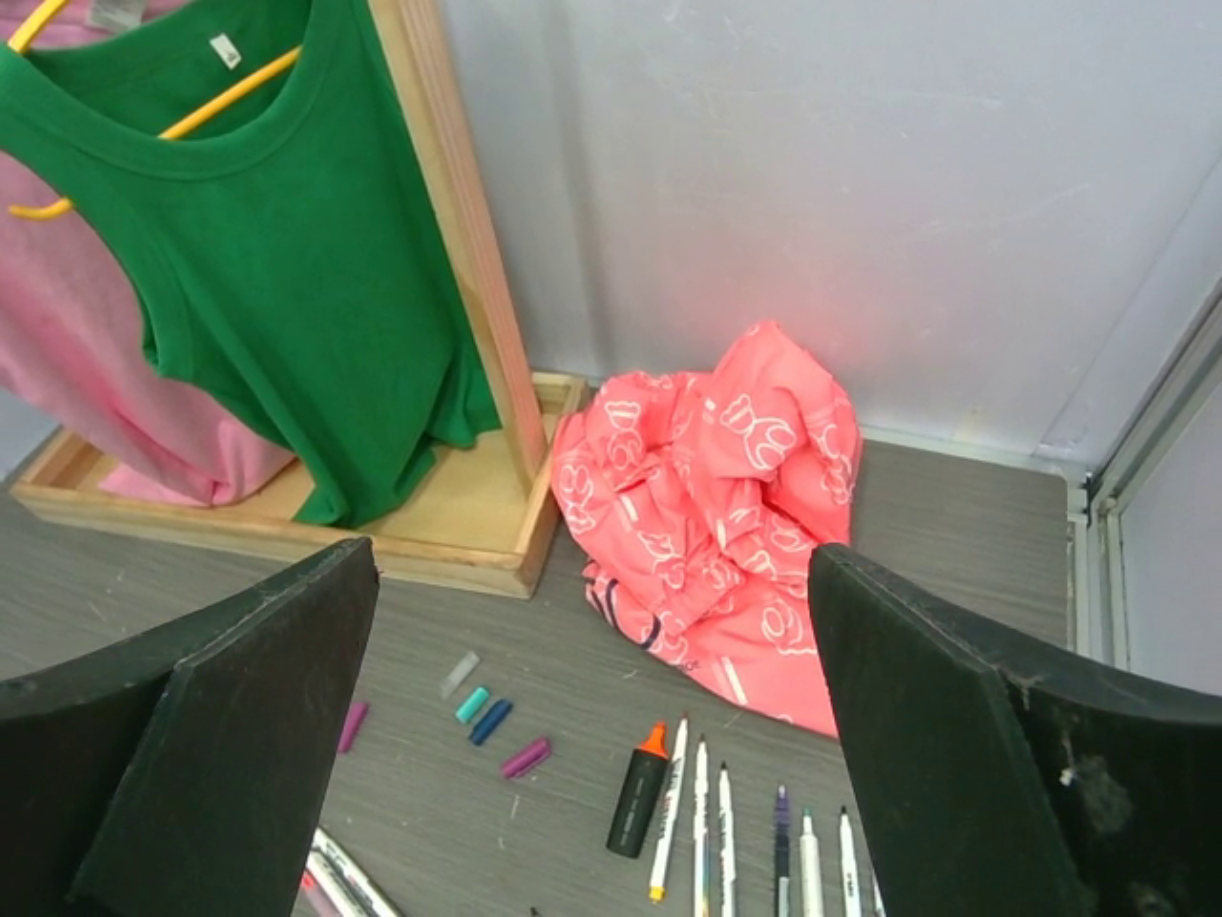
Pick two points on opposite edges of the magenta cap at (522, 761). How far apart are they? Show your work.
Actual size ≈ 4.0 cm
Opposite edges: (505, 775), (548, 743)
Apparent size = √((548 − 505)² + (775 − 743)²) = 54 px
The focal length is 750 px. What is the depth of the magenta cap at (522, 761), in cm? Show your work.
Distance from the camera = focal length × actual size ÷ apparent size = 750 × 4.0 ÷ 54 = 55.6 cm
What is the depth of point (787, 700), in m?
0.563
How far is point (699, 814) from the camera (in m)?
0.544
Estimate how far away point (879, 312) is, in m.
0.675
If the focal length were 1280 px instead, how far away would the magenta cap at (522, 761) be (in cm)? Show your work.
Distance from the camera = focal length × actual size ÷ apparent size = 1280 × 4.0 ÷ 54 = 94.8 cm
